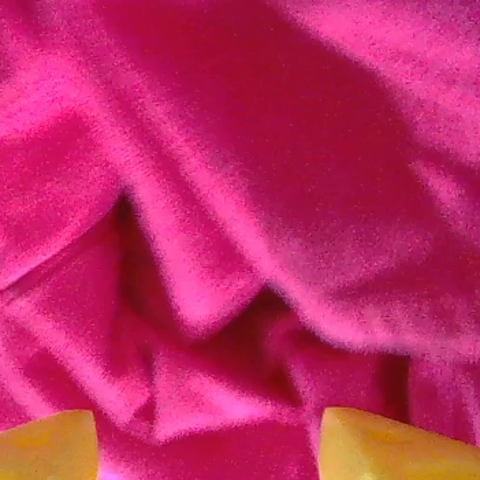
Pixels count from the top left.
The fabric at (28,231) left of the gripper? yes
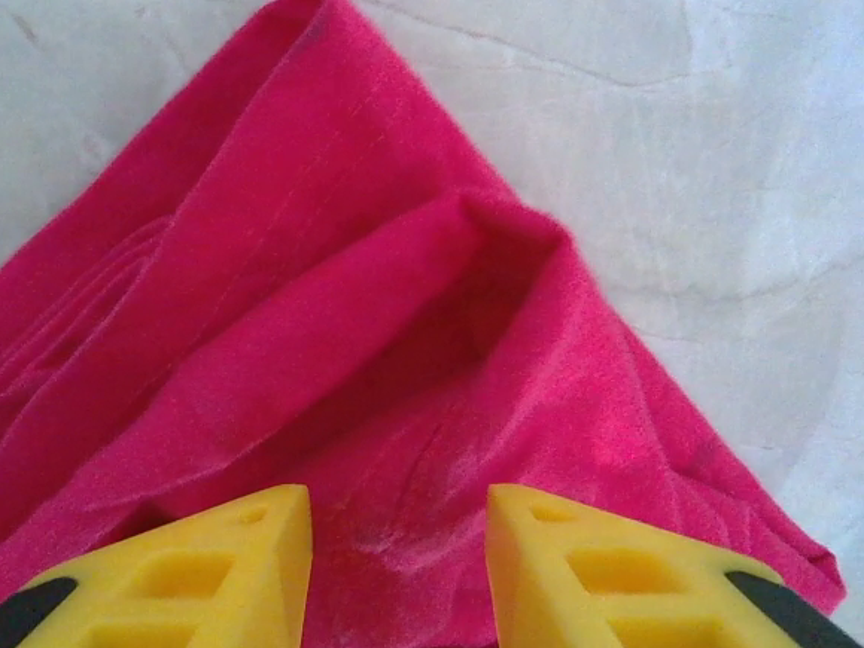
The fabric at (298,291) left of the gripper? yes
